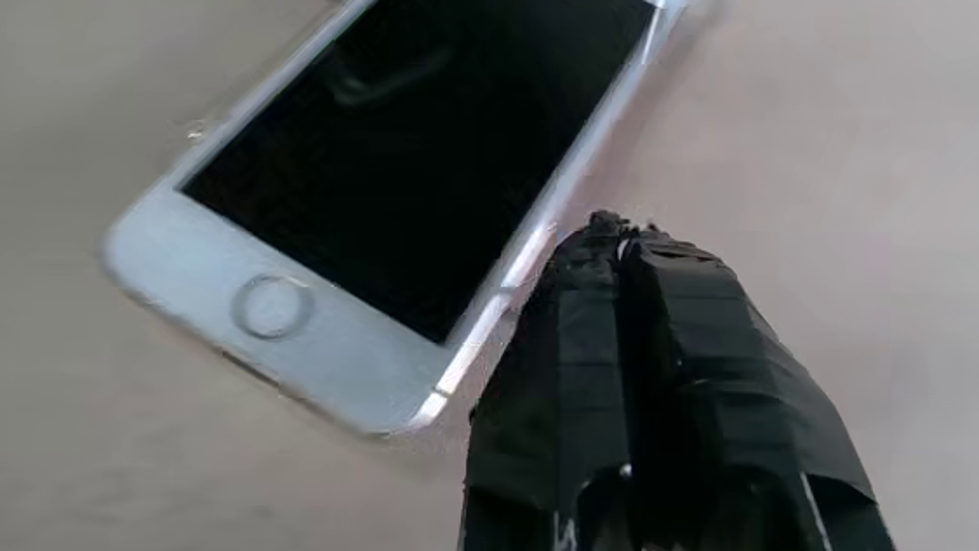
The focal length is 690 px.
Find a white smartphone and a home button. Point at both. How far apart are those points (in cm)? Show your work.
White smartphone: pixel (350, 233), depth: about 11.8 cm
Home button: pixel (272, 306), depth: about 11.2 cm
Difference across the image: about 1.6 cm
Depth difference = 11.8 - 11.2 = 0.6 cm
Straight-line distance = sqrt(difference across the image^2 + depth difference^2) = sqrt(1.6^2 + 0.6^2) = 1.7 cm
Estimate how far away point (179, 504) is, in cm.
10.2
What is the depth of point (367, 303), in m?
0.114
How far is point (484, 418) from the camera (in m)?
0.063
